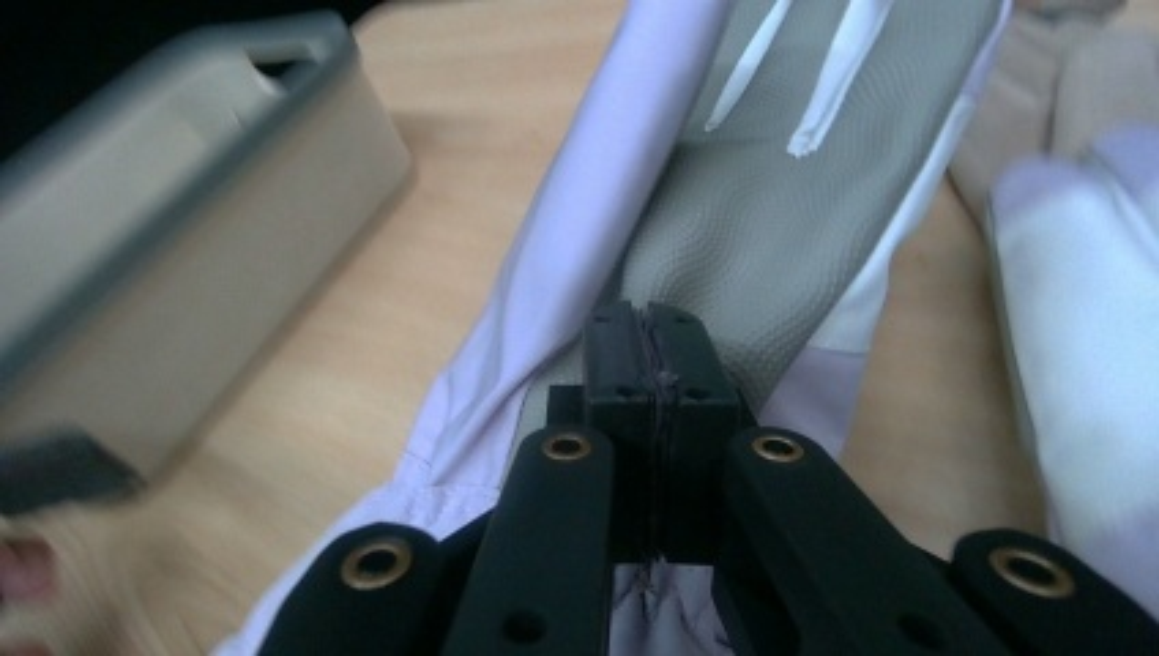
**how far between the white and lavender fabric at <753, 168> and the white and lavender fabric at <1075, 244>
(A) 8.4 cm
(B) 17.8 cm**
(A)

